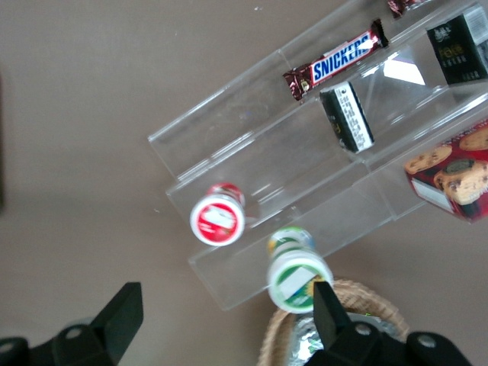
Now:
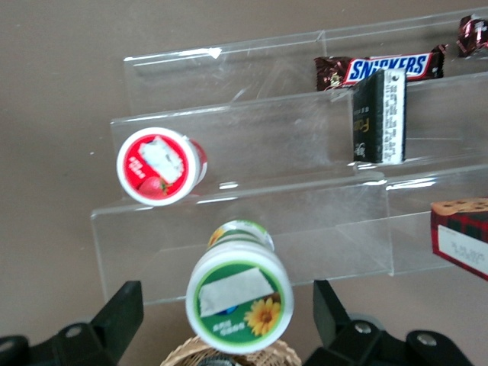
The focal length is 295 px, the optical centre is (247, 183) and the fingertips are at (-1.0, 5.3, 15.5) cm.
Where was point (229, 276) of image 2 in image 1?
[289, 276]
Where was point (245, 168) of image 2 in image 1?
[269, 184]
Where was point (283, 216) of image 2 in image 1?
[308, 213]
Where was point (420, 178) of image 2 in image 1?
[389, 150]
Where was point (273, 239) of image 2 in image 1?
[307, 230]
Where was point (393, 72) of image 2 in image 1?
[340, 88]
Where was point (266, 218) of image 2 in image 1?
[297, 219]
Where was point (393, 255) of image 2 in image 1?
[391, 206]
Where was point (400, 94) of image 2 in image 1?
[352, 100]
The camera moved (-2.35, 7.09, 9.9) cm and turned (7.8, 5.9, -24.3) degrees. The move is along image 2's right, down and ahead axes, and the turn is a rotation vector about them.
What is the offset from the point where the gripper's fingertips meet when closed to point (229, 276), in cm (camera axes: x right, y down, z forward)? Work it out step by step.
Match in image 1: (289, 276)
Lens distortion: small
Corrected for the turn = (289, 276) rotated by (-7.8, -5.9, 24.3) degrees = (208, 324)
Disparity in y = 324 - 276 = 48 px
Pixels from centre = 324 - 183 = 141 px
Depth = (focal length × move down - pixels from centre × move ahead) / disparity = (295 × 7.09 - 141 × 9.9) / 48 = (2091.55 - 1395.9) / 48 = 695.65 / 48 = 14.5 cm
Right of the camera = (x - centre x) × depth / focal length = (229 - 247) × 14.5 / 295 = -0.9 cm
Down from the camera = (y - centre y) × depth / focal length = (276 - 183) × 14.5 / 295 = 4.6 cm
Offset = (right, down, depth) - fingertips = (-0.9, 4.6, 14.5) - (-1.0, 5.3, 15.5) = (0.1, -0.7, -1.0) cm
Is that point where the fingertips would close? yes
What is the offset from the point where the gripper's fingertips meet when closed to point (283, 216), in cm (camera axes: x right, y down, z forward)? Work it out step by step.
Match in image 1: (308, 213)
Lens distortion: small
Corrected for the turn = (308, 213) rotated by (-7.8, -5.9, 24.3) degrees = (253, 269)
Disparity in y = 269 - 216 = 53 px
Pixels from centre = 269 - 183 = 86 px
Depth = (focal length × move down - pixels from centre × move ahead) / disparity = (295 × 7.09 - 86 × 9.9) / 53 = (2091.55 - 851.4) / 53 = 1240.15 / 53 = 23.4 cm
Right of the camera = (x - centre x) × depth / focal length = (283 - 247) × 23.4 / 295 = 2.9 cm
Down from the camera = (y - centre y) × depth / focal length = (216 - 183) × 23.4 / 295 = 2.6 cm
Offset = (right, down, depth) - fingertips = (2.9, 2.6, 23.4) - (-1.0, 5.3, 15.5) = (3.9, -2.7, 7.9) cm
Is that point where the fingertips would close? no
